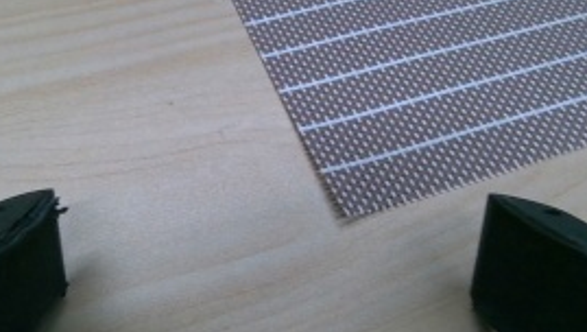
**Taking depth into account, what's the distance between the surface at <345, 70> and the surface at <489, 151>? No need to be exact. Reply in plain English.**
The segment joining the surface at <345, 70> and the surface at <489, 151> has a length of 41 mm.

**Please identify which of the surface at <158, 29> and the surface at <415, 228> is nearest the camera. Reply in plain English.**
In this photo, of the surface at <158, 29> and the surface at <415, 228>, the one closer to the camera is the surface at <415, 228>.

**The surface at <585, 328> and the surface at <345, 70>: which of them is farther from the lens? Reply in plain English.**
In this photo, of the surface at <585, 328> and the surface at <345, 70>, the more distant one is the surface at <345, 70>.

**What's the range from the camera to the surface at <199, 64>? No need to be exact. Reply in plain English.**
The surface at <199, 64> sits 126 mm from the camera.

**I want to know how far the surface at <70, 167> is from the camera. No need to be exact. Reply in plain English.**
From where the picture was taken, the surface at <70, 167> is about 105 mm away.

